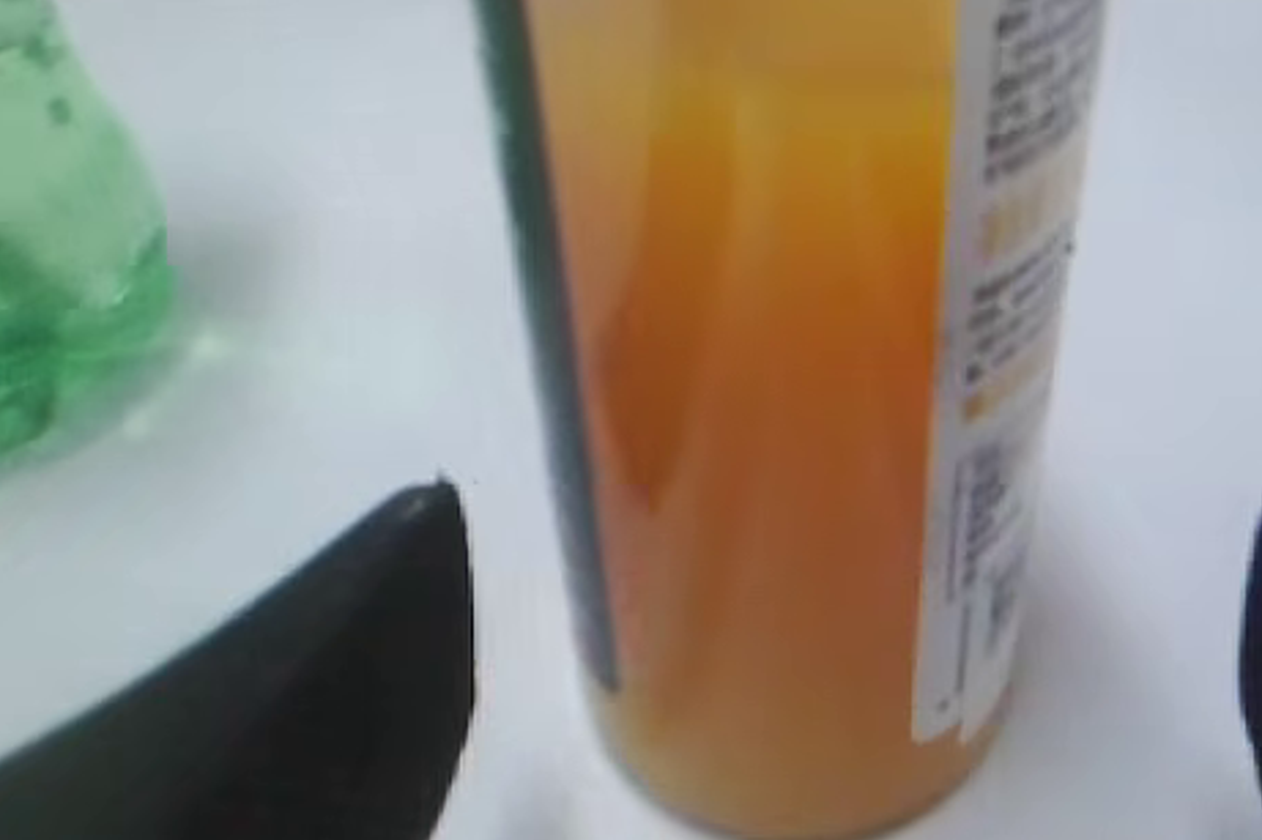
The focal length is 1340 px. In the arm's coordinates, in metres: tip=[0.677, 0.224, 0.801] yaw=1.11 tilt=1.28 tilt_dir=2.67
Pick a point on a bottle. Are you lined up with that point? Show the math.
Bottle: pixel (61, 277)
Going straight down, the gripper lands at: (850, 647)
Gap right in the picture ≈ -0.100 m
Gap up in the picture ≈ 0.056 m
Picture right, in the arm's axes = (cos(yaw), sin(yaw)) = (cos(1.11), sin(1.11)) = (0.445, 0.896)
Picture up, in the arm's axes = (-sin(yaw), cos(yaw)) = (-0.896, 0.445)
Move = gap right · picture right + gap up · picture up = -0.100 · (0.445, 0.896) + 0.056 · (-0.896, 0.445) = (-0.095, -0.065) m
Goal = tip + move = (0.677, 0.224) + (-0.095, -0.065) = (0.582, 0.159) m
Length of the move = √((-0.095)² + (-0.065)²) = 0.115 m
Lined up (within 0.02 m)? 0.115 ≥ 0.02, so no
